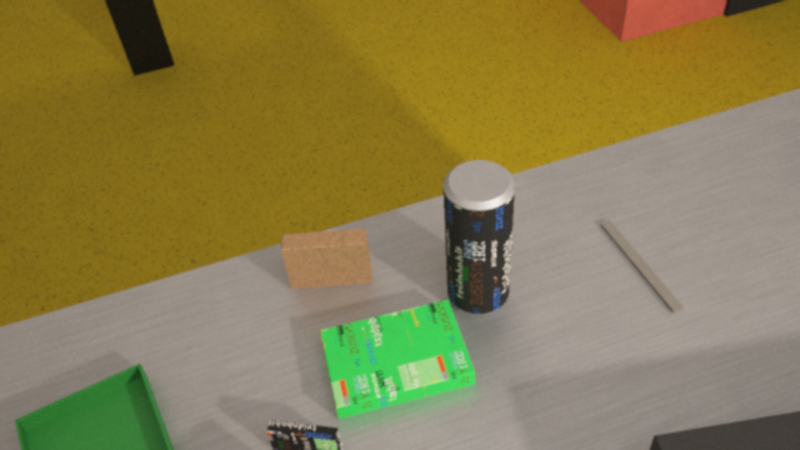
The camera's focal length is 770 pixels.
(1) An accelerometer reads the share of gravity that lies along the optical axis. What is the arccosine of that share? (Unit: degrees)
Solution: 44
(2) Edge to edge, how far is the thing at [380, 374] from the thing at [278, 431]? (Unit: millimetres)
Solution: 21
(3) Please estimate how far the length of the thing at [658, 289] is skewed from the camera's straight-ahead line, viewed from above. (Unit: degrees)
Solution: 18
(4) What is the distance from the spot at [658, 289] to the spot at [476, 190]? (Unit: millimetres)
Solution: 201
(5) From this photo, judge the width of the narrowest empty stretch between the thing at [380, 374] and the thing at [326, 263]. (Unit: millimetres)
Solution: 49
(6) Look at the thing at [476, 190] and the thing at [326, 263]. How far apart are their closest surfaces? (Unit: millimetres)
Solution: 68
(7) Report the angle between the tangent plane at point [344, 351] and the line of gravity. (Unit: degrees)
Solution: 90
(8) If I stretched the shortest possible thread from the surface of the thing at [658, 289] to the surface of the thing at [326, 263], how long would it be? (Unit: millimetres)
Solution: 215
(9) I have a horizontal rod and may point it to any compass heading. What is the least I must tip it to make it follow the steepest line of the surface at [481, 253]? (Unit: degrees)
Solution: 90
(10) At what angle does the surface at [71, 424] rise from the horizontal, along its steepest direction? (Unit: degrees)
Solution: 0
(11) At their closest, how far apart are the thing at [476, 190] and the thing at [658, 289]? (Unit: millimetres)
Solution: 109
